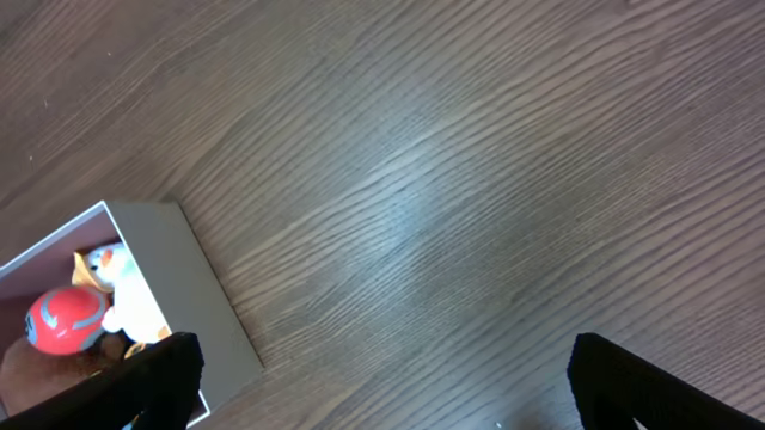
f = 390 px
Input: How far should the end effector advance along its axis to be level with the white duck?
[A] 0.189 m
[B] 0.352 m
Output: [A]
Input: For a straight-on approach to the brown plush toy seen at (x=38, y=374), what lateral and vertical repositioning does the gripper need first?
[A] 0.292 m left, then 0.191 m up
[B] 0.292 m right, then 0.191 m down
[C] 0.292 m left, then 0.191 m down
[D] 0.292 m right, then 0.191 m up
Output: [C]
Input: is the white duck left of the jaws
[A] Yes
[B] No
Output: [A]
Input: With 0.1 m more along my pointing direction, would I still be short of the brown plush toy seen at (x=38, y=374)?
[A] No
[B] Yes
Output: [B]
